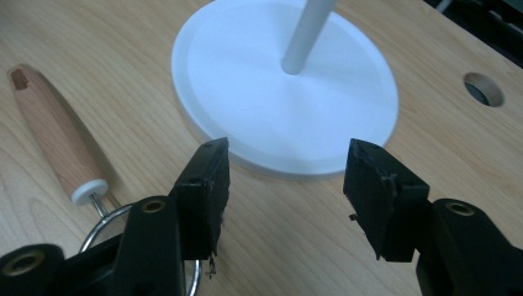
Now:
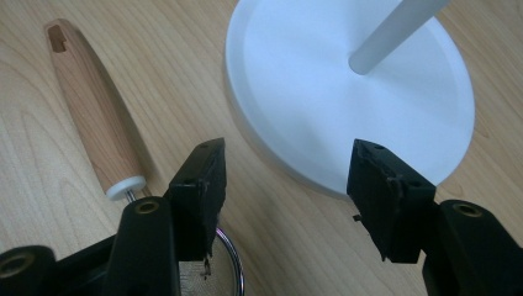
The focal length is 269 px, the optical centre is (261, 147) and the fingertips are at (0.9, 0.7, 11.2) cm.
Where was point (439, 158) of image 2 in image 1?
[372, 132]
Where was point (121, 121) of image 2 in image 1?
[82, 139]
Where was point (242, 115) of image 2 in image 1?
[193, 122]
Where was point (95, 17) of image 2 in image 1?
[54, 61]
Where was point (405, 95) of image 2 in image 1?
[335, 86]
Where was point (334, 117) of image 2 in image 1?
[277, 114]
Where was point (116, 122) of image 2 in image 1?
[77, 138]
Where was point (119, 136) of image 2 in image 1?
[80, 149]
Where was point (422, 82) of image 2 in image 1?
[348, 73]
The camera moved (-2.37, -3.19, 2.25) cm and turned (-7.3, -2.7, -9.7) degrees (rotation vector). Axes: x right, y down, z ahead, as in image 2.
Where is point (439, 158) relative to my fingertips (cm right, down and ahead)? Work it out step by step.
Match in image 1: (372, 132)
Lens distortion: small
Without the rotation = (372, 132) rotated by (7.3, 2.7, 9.7) degrees = (392, 117)
Shift in x = 392 - 439 = -47 px
Pixels from centre = 392 - 261 = 131 px
Depth = (focal length * move right - pixels from centre * move ahead) / shift = (269 * (-2.37) - 131 * 2.25) / (-47) = (-637.53 - 294.75) / (-47) = -932.28 / (-47) = 19.8 cm
Right of the camera = (x - centre x) * depth / focal length = (439 - 261) * 19.8 / 269 = 13.1 cm
Down from the camera = (y - centre y) * depth / focal length = (158 - 147) * 19.8 / 269 = 0.8 cm
From the fingertips = (right, down, depth) - fingertips = (13.1, 0.8, 19.8) - (0.9, 0.7, 11.2) = (12.2, 0.1, 8.6) cm
Would the fingertips close on that exact spot? no
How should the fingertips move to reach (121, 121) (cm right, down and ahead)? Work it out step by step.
Match in image 1: (82, 139)
Lens distortion: small
Without the rotation = (82, 139) rotated by (7.3, 2.7, 9.7) degrees = (103, 76)
Shift in y = 76 - 121 = -45 px
Pixels from centre = 76 - 147 = -71 px
Depth = (focal length * move down - pixels from centre * move ahead) / shift = (269 * (-3.19) - (-71) * 2.25) / (-45) = (-858.11 - (-159.75)) / (-45) = -698.36 / (-45) = 15.5 cm
Right of the camera = (x - centre x) * depth / focal length = (121 - 261) * 15.5 / 269 = -8.1 cm
Down from the camera = (y - centre y) * depth / focal length = (121 - 147) * 15.5 / 269 = -1.5 cm
From the fingertips = (right, down, depth) - fingertips = (-8.1, -1.5, 15.5) - (0.9, 0.7, 11.2) = (-9.0, -2.2, 4.3) cm
Would the fingertips close on that exact spot? no
